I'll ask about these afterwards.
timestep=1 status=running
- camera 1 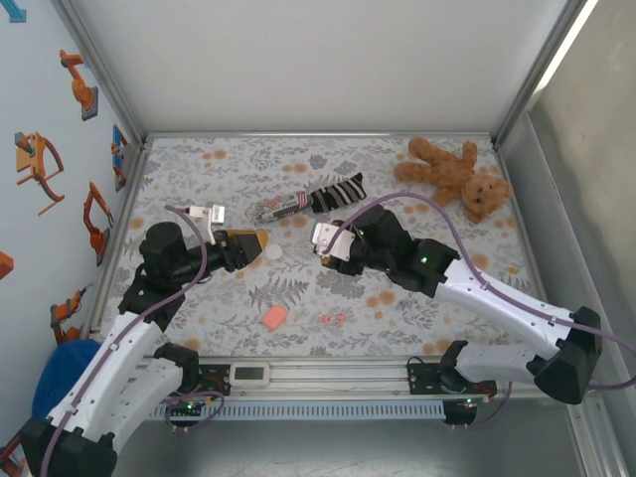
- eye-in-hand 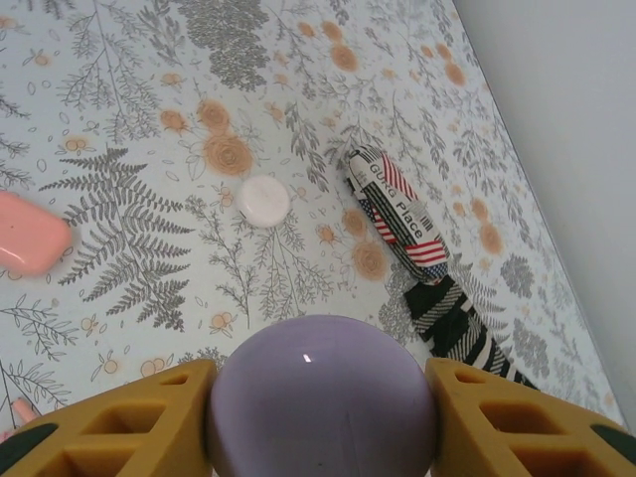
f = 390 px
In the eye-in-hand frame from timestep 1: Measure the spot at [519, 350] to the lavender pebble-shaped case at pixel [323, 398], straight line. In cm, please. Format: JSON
{"answer_cm": 46.0}

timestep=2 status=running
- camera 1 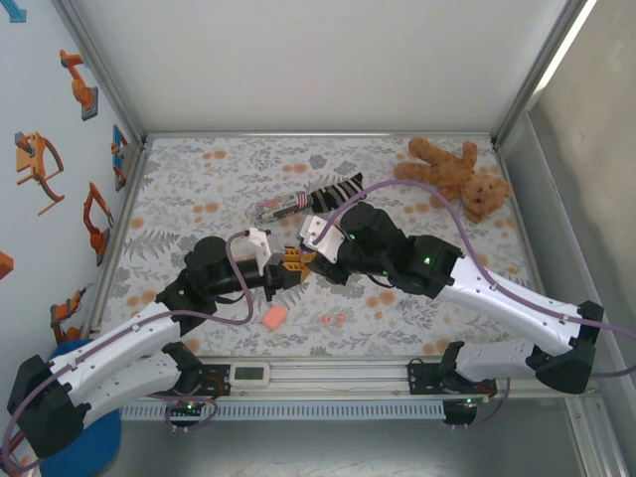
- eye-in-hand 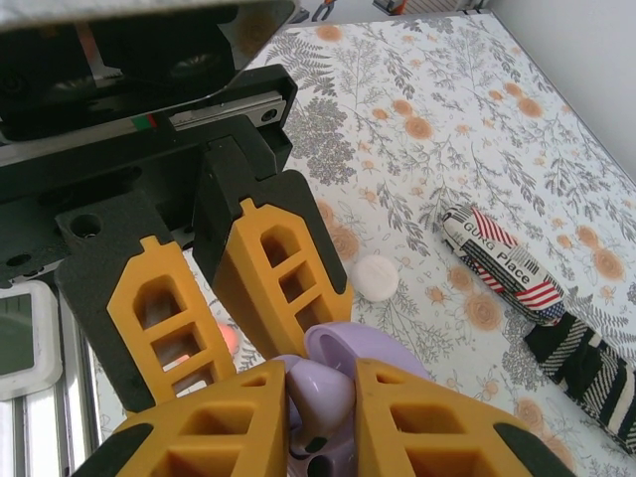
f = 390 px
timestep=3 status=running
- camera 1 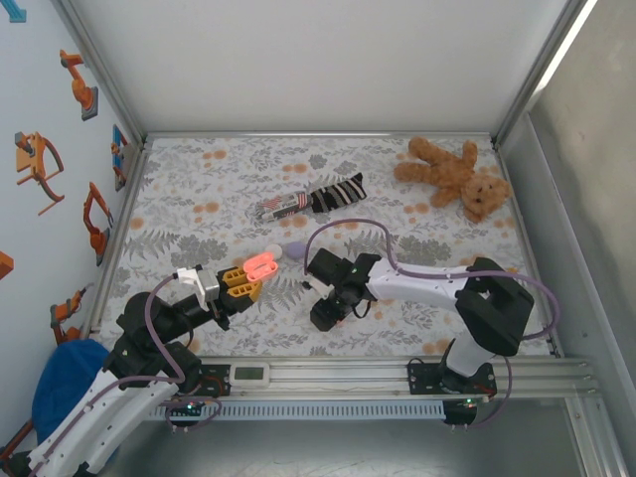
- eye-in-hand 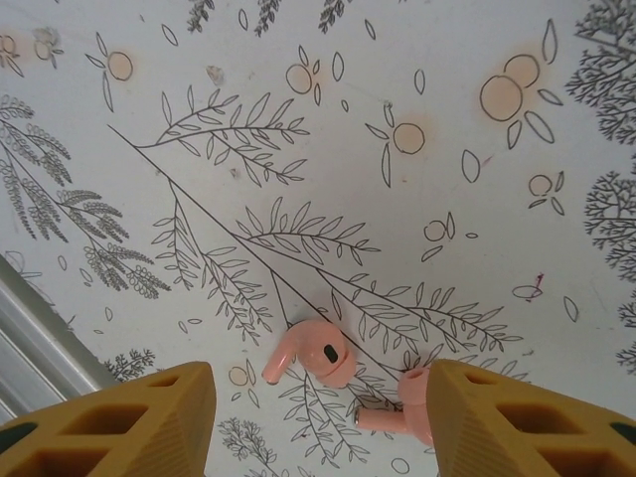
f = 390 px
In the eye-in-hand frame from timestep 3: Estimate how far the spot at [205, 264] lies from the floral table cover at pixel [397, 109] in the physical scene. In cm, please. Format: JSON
{"answer_cm": 7.6}

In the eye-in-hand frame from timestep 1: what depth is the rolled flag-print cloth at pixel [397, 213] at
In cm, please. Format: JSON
{"answer_cm": 39.3}

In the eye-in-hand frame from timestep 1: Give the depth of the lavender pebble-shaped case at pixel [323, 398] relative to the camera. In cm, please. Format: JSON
{"answer_cm": 7.2}

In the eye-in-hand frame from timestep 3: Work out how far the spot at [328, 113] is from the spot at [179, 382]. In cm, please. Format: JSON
{"answer_cm": 7.6}

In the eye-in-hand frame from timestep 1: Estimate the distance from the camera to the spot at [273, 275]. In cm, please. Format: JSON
{"answer_cm": 34.6}

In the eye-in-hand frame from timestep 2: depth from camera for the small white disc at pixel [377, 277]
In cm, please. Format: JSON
{"answer_cm": 40.1}

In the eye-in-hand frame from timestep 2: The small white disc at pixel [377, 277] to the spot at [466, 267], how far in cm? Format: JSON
{"answer_cm": 11.8}

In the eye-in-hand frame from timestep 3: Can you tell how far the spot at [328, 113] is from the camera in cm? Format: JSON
{"answer_cm": 10.8}

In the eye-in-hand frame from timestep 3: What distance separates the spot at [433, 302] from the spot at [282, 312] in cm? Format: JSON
{"answer_cm": 4.7}

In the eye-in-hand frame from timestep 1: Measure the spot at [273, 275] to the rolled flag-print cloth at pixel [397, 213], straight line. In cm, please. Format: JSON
{"answer_cm": 14.0}

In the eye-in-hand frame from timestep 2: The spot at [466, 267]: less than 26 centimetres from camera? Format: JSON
{"answer": false}

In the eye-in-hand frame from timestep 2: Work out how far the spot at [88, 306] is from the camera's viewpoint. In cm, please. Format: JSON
{"answer_cm": 8.4}

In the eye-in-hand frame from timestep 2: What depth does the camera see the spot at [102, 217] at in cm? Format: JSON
{"answer_cm": 9.0}

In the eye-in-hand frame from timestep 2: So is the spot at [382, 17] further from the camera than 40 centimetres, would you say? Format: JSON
{"answer": true}

